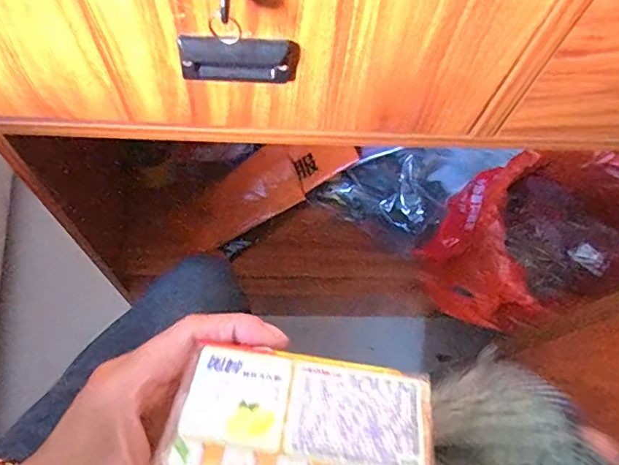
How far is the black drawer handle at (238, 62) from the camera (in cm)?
36.2
